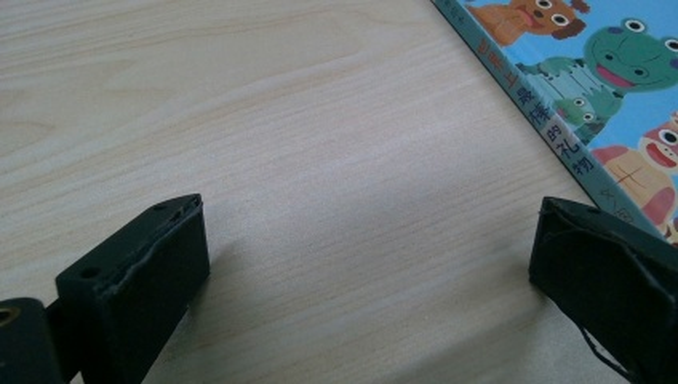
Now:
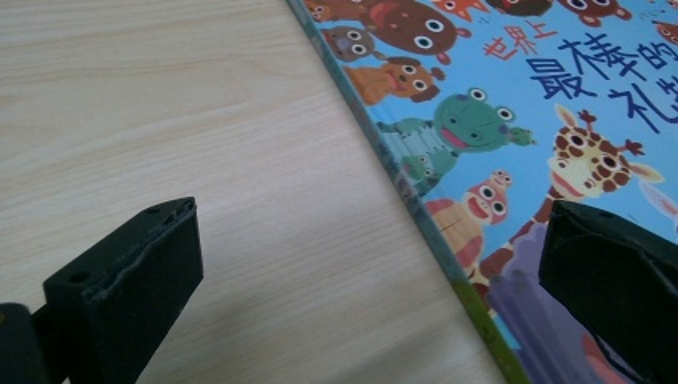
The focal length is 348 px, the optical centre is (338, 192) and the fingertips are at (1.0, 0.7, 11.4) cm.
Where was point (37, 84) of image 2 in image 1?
[148, 47]
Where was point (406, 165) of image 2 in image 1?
[560, 110]
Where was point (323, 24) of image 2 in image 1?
out of view
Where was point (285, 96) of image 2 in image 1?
[401, 44]
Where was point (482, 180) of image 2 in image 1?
[660, 123]
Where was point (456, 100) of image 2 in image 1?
[608, 33]
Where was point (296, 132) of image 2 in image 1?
[420, 80]
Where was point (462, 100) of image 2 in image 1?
[616, 32]
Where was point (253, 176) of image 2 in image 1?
[379, 130]
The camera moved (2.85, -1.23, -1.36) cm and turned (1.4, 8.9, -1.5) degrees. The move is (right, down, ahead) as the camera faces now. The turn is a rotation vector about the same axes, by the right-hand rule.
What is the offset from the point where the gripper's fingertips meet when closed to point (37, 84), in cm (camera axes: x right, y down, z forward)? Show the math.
Same point in image 1: (148, 47)
Lens distortion: small
Corrected for the turn = (148, 47) rotated by (-1.4, -8.9, 1.5) degrees = (78, 36)
Parallax in y = 36 - 84 = -48 px
Pixels from centre = 36 - 192 = -156 px
Depth = (focal length * move down - pixels from centre * move ahead) / parallax = (348 * (-1.23) - (-156) * (-1.36)) / (-48) = (-428.04 - 212.16) / (-48) = -640.2 / (-48) = 13.3 cm
Right of the camera = (x - centre x) * depth / focal length = (37 - 338) * 13.3 / 348 = -11.5 cm
Down from the camera = (y - centre y) * depth / focal length = (84 - 192) * 13.3 / 348 = -4.1 cm
From the fingertips = (right, down, depth) - fingertips = (-11.5, -4.1, 13.3) - (1.0, 0.7, 11.4) = (-12.5, -4.8, 1.9) cm
Would closing now pinch that exact spot? no
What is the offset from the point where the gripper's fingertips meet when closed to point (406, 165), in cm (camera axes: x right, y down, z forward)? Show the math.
Same point in image 1: (560, 110)
Lens distortion: small
Corrected for the turn = (560, 110) rotated by (-1.4, -8.9, 1.5) degrees = (491, 130)
Parallax in x = 491 - 406 = 85 px
Pixels from centre = 491 - 338 = 153 px
Depth = (focal length * move right - pixels from centre * move ahead) / parallax = (348 * 2.85 - 153 * (-1.36)) / 85 = (991.8 - (-208.08)) / 85 = 1199.88 / 85 = 14.1 cm
Right of the camera = (x - centre x) * depth / focal length = (406 - 338) * 14.1 / 348 = 2.8 cm
Down from the camera = (y - centre y) * depth / focal length = (165 - 192) * 14.1 / 348 = -1.1 cm
From the fingertips = (right, down, depth) - fingertips = (2.8, -1.1, 14.1) - (1.0, 0.7, 11.4) = (1.8, -1.8, 2.7) cm
Would closing now pinch that exact spot? no
